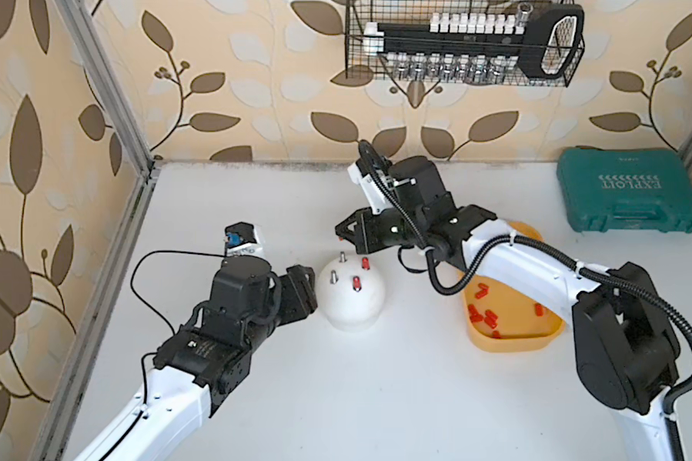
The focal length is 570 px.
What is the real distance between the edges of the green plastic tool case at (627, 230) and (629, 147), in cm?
19.1
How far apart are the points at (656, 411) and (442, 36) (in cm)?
56.9
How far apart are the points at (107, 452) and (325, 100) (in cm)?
80.4
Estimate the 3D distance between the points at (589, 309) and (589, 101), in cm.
70.7
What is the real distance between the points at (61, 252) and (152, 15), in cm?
44.1
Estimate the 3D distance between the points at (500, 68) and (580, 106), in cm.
33.8
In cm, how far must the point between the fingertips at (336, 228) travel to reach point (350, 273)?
7.9
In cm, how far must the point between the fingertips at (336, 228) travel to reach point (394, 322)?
20.1
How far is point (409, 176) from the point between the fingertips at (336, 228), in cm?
22.2
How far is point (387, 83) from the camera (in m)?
1.117
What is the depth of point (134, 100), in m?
1.152
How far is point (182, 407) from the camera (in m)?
0.526
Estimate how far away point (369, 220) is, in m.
0.838
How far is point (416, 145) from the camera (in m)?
1.241
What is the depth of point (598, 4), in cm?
97.5
